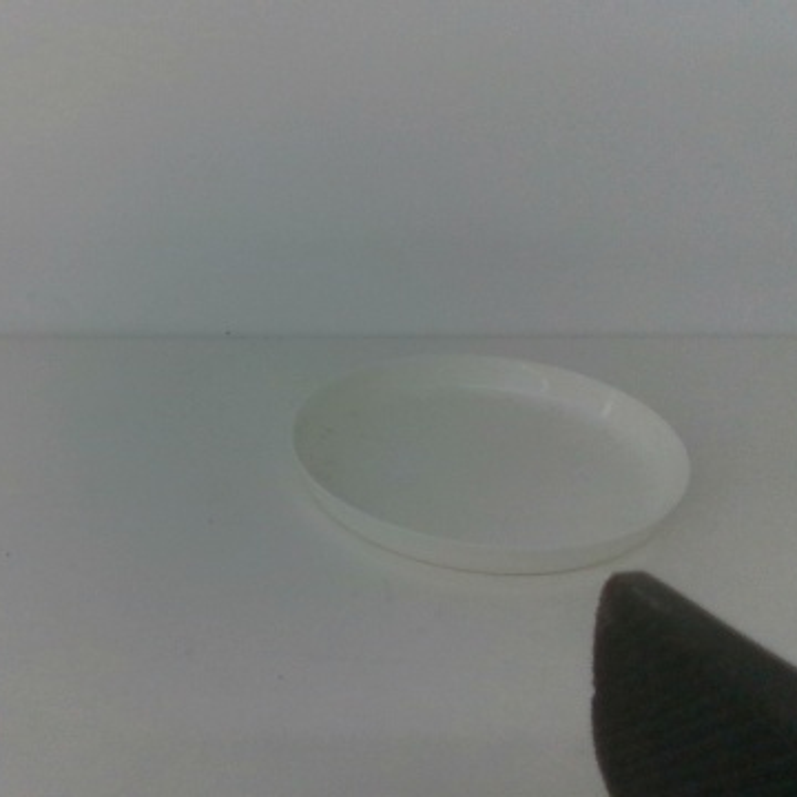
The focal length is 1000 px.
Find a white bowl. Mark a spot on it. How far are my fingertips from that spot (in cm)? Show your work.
Where the fingertips would meet: pixel (298, 644), depth ≈ 11.9 cm
White bowl: pixel (492, 461), depth ≈ 48.9 cm
Ahead = object depth − fingertip depth = 48.9 − 11.9 = 37.0 cm
Right of the fingertips ≈ 10.6 cm
Down from the fingertips ≈ 0.0 cm
Straight-line distance = √(ahead² + right² + down²) = √(37.0² + 10.6² + 0.0²) = 38.5 cm
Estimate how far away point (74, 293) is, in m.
0.631
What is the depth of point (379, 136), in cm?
58.3
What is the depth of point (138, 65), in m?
0.565
